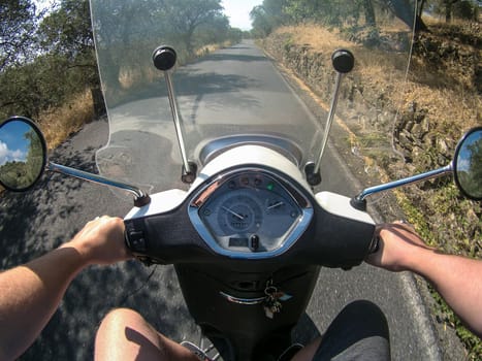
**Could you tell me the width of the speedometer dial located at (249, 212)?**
177 mm

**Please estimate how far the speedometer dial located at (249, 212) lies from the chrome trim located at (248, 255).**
71 mm

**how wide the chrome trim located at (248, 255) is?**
192 mm

